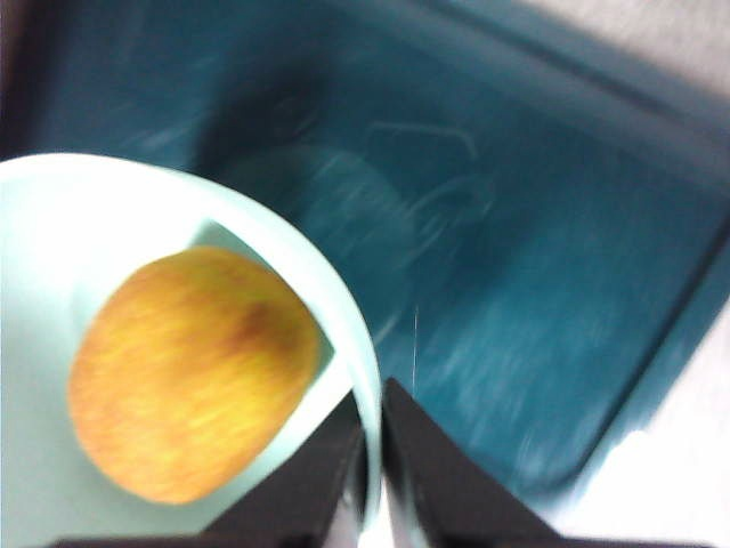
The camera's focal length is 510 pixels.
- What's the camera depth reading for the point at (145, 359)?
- 4.5 in
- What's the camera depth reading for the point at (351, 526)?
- 3.7 in
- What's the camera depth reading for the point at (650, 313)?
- 7.3 in
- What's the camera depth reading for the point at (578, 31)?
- 6.7 in
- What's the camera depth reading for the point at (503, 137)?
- 7.0 in
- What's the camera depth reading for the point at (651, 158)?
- 6.9 in
